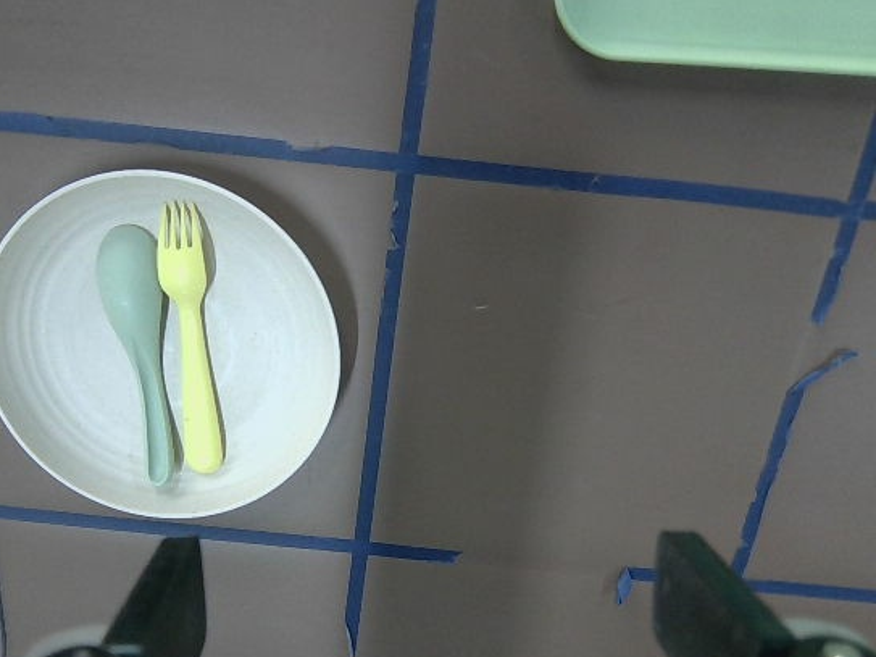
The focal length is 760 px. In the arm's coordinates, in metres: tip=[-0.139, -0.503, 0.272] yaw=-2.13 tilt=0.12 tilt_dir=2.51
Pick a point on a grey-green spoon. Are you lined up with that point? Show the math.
Grey-green spoon: pixel (128, 286)
Going straight down, the gripper lands at: (407, 279)
Offset right in the picture ≈ -0.150 m
Offset up in the picture ≈ 0.004 m
Picture right, in the arm's axes = (cos(yaw), sin(yaw)) = (cos(-2.13), sin(-2.13)) = (-0.531, -0.848)
Picture up, in the arm's axes = (-sin(yaw), cos(yaw)) = (0.848, -0.531)
Move = offset right × picture right + offset up × picture up = -0.150 × (-0.531, -0.848) + 0.004 × (0.848, -0.531) = (0.083, 0.125) m
Goal = tip + move = (-0.139, -0.503) + (0.083, 0.125) = (-0.056, -0.378) m
Length of the move = √(0.083² + 0.125²) = 0.150 m
Lined up (within 0.02 m)? 0.150 ≥ 0.02, so no
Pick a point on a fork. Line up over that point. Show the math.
Fork: pixel (183, 257)
Going straight down, the gripper lands at: (407, 279)
Offset right in the picture ≈ -0.119 m
Offset up in the picture ≈ 0.019 m
Picture right, in the arm's axes = (cos(yaw), sin(yaw)) = (cos(-2.13), sin(-2.13)) = (-0.531, -0.848)
Picture up, in the arm's axes = (-sin(yaw), cos(yaw)) = (0.848, -0.531)
Move = offset right × picture right + offset up × picture up = -0.119 × (-0.531, -0.848) + 0.019 × (0.848, -0.531) = (0.079, 0.091) m
Goal = tip + move = (-0.139, -0.503) + (0.079, 0.091) = (-0.060, -0.412) m
Length of the move = √(0.079² + 0.091²) = 0.121 m
Lined up to begin with (within 0.02 m)? 0.121 ≥ 0.02, so no
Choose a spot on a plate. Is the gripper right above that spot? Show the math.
Plate: pixel (60, 380)
Going straight down, the gripper lands at: (407, 279)
Offset right in the picture ≈ -0.202 m
Offset up in the picture ≈ -0.053 m
Picture right, in the arm's axes = (cos(yaw), sin(yaw)) = (cos(-2.13), sin(-2.13)) = (-0.531, -0.848)
Picture up, in the arm's axes = (-sin(yaw), cos(yaw)) = (0.848, -0.531)
Move = offset right × picture right + offset up × picture up = -0.202 × (-0.531, -0.848) + (-0.053) × (0.848, -0.531) = (0.062, 0.199) m
Goal = tip + move = (-0.139, -0.503) + (0.062, 0.199) = (-0.077, -0.304) m
Length of the move = √(0.062² + 0.199²) = 0.208 m
Lined up (within 0.02 m)? 0.208 ≥ 0.02, so no
